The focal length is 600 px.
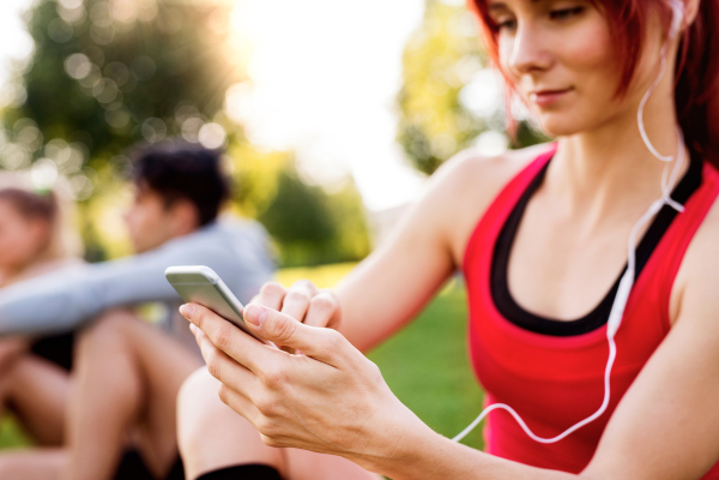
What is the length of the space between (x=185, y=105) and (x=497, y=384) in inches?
686

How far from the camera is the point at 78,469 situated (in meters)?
2.38

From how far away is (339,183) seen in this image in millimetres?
46938

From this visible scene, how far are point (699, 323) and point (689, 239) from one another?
0.23m

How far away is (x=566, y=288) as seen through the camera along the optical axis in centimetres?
159

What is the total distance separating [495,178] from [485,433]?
81 cm

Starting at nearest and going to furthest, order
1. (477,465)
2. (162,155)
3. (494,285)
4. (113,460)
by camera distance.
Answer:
(477,465), (494,285), (113,460), (162,155)

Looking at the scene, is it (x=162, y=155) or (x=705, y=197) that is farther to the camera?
(x=162, y=155)

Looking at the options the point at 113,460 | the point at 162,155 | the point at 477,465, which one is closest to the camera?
the point at 477,465

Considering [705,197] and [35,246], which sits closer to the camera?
[705,197]

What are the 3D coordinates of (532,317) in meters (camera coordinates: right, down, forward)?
(0.45, 0.20, 1.55)

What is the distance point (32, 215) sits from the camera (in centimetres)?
402

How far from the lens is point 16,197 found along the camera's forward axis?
3980 mm

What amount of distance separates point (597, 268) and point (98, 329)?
203 cm

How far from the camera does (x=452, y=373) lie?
541cm

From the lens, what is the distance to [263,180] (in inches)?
869

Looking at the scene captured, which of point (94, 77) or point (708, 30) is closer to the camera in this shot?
point (708, 30)

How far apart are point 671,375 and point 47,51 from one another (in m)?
18.9

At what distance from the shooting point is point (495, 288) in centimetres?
168

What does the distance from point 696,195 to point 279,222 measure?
130 feet

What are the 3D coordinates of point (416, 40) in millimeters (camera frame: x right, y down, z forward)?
(1983, -6950, 20875)

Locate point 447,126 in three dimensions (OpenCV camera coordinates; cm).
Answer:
(286, -368, 1947)

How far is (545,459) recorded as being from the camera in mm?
1578
